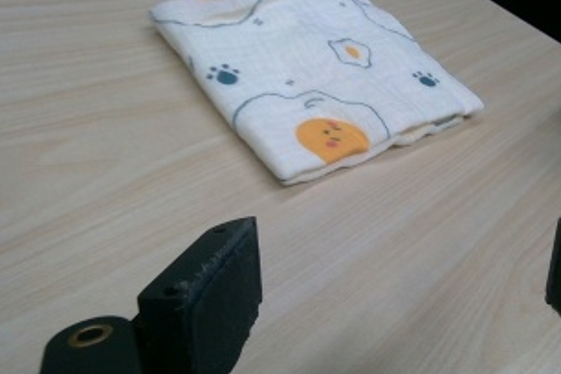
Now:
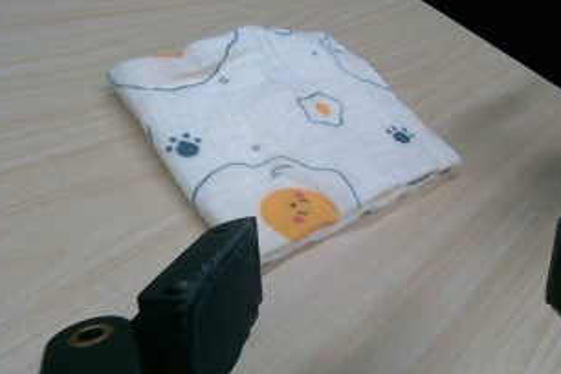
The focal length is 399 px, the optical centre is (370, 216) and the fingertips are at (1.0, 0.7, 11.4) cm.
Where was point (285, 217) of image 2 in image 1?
[319, 141]
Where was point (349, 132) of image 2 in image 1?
[377, 74]
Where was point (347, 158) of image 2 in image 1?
[377, 95]
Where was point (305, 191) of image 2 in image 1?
[337, 121]
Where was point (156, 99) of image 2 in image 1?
[197, 34]
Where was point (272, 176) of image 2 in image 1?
[306, 107]
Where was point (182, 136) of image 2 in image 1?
[222, 66]
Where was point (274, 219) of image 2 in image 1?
[308, 142]
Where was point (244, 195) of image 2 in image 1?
[281, 121]
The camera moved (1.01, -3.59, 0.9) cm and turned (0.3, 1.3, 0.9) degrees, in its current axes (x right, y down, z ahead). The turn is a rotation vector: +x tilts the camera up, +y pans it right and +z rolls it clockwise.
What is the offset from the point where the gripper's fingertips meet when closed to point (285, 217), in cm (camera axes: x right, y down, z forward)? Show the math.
Match in image 1: (319, 141)
Lens distortion: small
Corrected for the turn = (319, 141) rotated by (-0.3, -1.3, -0.9) degrees = (309, 144)
Parallax in y = 144 - 217 = -73 px
Pixels from centre = 144 - 216 = -72 px
Depth = (focal length * move down - pixels from centre * move ahead) / parallax = (399 * (-3.59) - (-72) * 0.9) / (-73) = (-1432.41 - (-64.8)) / (-73) = -1367.61 / (-73) = 18.7 cm
Right of the camera = (x - centre x) * depth / focal length = (285 - 370) * 18.7 / 399 = -4.0 cm
Down from the camera = (y - centre y) * depth / focal length = (217 - 216) * 18.7 / 399 = 0.0 cm
Offset = (right, down, depth) - fingertips = (-4.0, 0.0, 18.7) - (1.0, 0.7, 11.4) = (-5.0, -0.7, 7.3) cm
Would closing now pinch that exact spot? no
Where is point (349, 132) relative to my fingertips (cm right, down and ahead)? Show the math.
Match in image 1: (377, 74)
Lens distortion: small
Corrected for the turn = (377, 74) rotated by (-0.3, -1.3, -0.9) degrees = (366, 76)
Parallax in y = 76 - 132 = -56 px
Pixels from centre = 76 - 216 = -140 px
Depth = (focal length * move down - pixels from centre * move ahead) / parallax = (399 * (-3.59) - (-140) * 0.9) / (-56) = (-1432.41 - (-126)) / (-56) = -1306.41 / (-56) = 23.3 cm
Right of the camera = (x - centre x) * depth / focal length = (349 - 370) * 23.3 / 399 = -1.2 cm
Down from the camera = (y - centre y) * depth / focal length = (132 - 216) * 23.3 / 399 = -4.9 cm
Offset = (right, down, depth) - fingertips = (-1.2, -4.9, 23.3) - (1.0, 0.7, 11.4) = (-2.2, -5.6, 11.9) cm
Would closing now pinch that exact spot? no
